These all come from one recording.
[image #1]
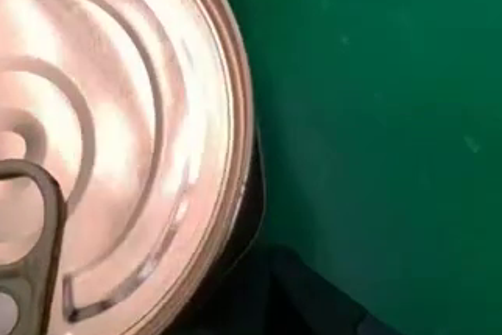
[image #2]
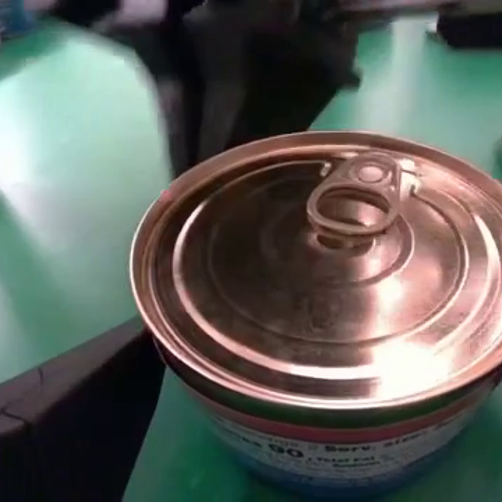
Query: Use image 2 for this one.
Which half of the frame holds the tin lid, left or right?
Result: right
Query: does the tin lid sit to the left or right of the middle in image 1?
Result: left
